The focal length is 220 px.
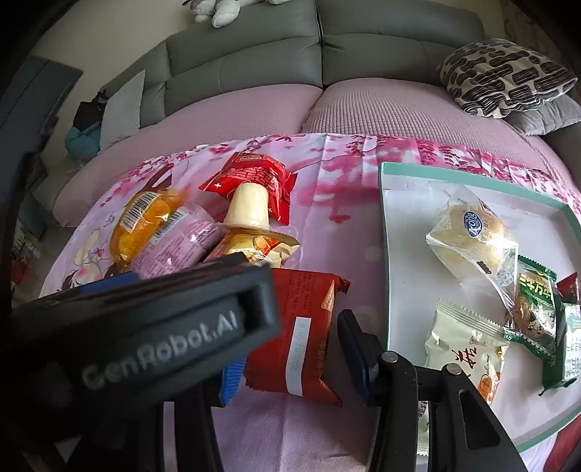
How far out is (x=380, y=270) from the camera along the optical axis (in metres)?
0.147

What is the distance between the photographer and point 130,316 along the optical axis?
0.035 meters

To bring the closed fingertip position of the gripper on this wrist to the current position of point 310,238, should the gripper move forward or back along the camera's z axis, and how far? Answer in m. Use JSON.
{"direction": "forward", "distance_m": 0.046}

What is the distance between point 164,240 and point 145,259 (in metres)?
0.022

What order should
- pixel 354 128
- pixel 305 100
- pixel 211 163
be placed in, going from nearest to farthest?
1. pixel 211 163
2. pixel 354 128
3. pixel 305 100

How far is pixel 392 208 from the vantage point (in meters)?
0.178

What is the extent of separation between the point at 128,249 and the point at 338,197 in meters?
0.203

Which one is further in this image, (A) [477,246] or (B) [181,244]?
(B) [181,244]

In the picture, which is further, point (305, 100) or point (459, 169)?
point (305, 100)

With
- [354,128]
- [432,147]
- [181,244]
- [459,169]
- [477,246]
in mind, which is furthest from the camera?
[354,128]

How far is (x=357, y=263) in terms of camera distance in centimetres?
15.4

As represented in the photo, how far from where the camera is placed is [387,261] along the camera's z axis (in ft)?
0.396

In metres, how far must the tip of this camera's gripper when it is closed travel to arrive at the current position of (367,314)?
0.044

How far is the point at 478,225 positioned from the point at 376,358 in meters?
0.090

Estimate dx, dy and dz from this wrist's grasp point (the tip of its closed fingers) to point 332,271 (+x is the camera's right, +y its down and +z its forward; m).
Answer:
(0.025, -0.026, 0.025)

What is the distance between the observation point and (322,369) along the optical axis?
0.098 metres

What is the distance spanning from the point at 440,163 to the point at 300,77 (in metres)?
0.734

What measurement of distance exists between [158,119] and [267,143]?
3.322ft

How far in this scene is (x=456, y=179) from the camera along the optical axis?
0.162m

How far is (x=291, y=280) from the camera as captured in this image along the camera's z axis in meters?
0.130

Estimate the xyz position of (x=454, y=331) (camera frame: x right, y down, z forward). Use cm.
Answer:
(9.1, 4.3, 9.9)

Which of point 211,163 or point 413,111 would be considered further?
point 413,111

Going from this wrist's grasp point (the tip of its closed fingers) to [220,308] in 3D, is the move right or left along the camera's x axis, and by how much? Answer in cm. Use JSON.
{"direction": "left", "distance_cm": 1.9}

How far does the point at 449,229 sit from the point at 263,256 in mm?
115

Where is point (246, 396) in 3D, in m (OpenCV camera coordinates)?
(-0.029, 0.085, 0.114)

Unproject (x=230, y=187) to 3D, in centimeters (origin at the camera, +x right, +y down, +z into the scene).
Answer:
(-5.3, -5.8, 17.5)

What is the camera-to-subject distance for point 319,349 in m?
0.103
